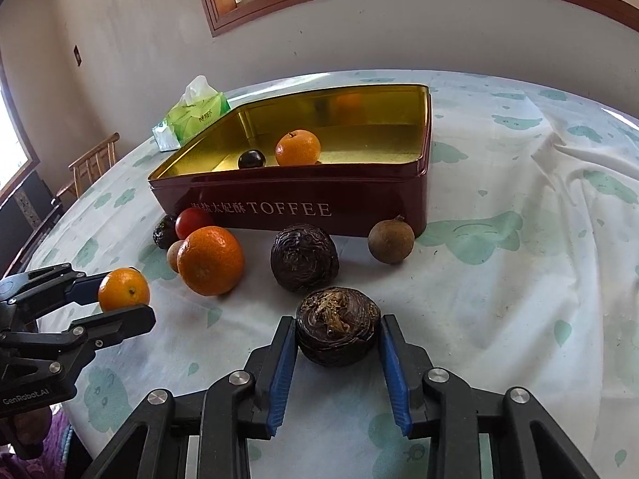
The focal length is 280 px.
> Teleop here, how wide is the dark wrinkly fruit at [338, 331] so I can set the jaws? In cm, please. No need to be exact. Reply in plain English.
The true width of the dark wrinkly fruit at [338, 331] is 3 cm.
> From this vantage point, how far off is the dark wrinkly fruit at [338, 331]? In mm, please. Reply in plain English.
From the viewpoint of this photo, the dark wrinkly fruit at [338, 331] is 105 mm away.
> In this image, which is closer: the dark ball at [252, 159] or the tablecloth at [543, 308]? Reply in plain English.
From the camera's viewpoint, the closer of the dark ball at [252, 159] and the tablecloth at [543, 308] is the tablecloth.
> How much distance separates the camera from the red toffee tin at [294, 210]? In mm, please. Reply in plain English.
The camera sees the red toffee tin at [294, 210] at a depth of 175 mm.
